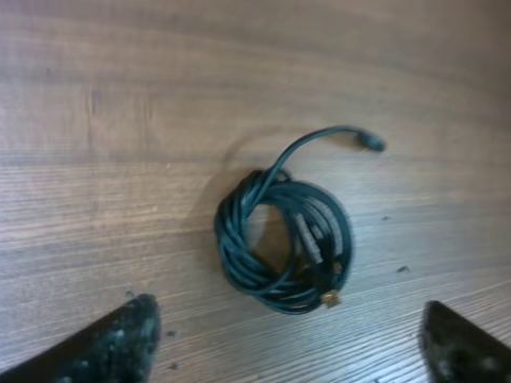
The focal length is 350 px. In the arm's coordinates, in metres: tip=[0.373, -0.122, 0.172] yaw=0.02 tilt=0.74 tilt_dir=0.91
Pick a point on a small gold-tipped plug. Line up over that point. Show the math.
Small gold-tipped plug: at (330, 297)
Going straight down, the gripper lands at: (168, 257)
Error right in the image ~ 0.118 m
Error up in the image ~ -0.032 m
Image right, in the arm's axes = (cos(yaw), sin(yaw)) = (cos(0.02), sin(0.02)) = (1.000, 0.020)
Image up, in the arm's axes = (-sin(yaw), cos(yaw)) = (-0.020, 1.000)
Move = error right * image right + error up * image up = 0.118 * (1.000, 0.020) + (-0.032) * (-0.020, 1.000) = (0.119, -0.030) m
New position = tip + move = (0.373, -0.122) + (0.119, -0.030) = (0.492, -0.152) m
Length of the move = sqrt(0.119**2 + (-0.030)**2) = 0.123 m
Lined up already (within 0.02 m)? 0.123 >= 0.02, so no
